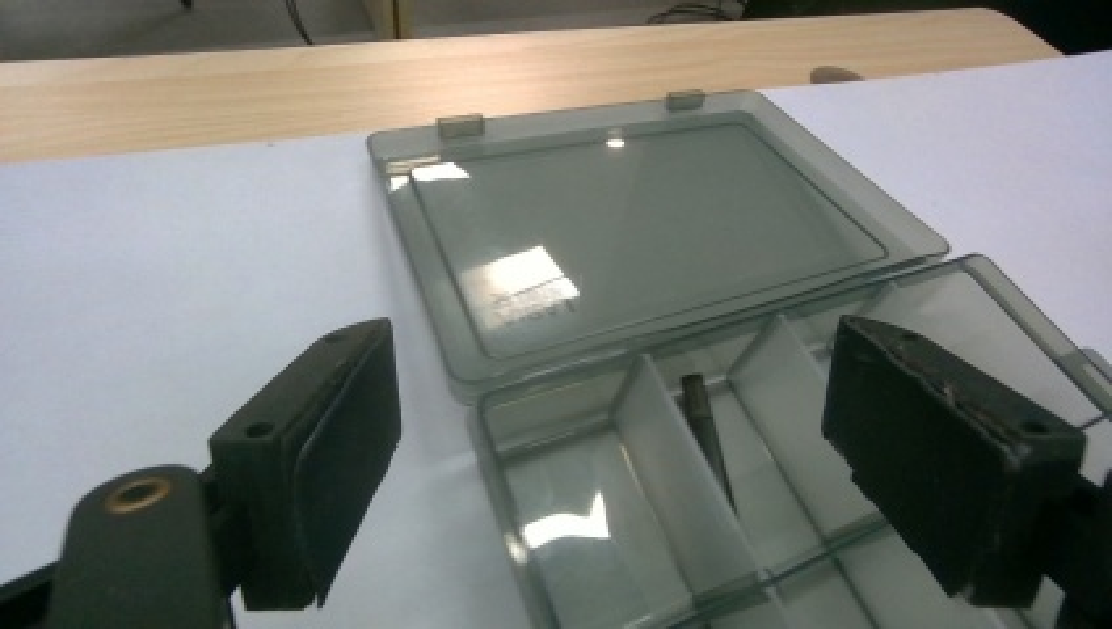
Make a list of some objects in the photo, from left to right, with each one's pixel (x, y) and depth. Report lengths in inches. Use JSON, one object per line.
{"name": "white paper sheet", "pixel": [145, 300], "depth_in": 7.4}
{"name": "clear plastic compartment box", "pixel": [638, 307], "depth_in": 8.7}

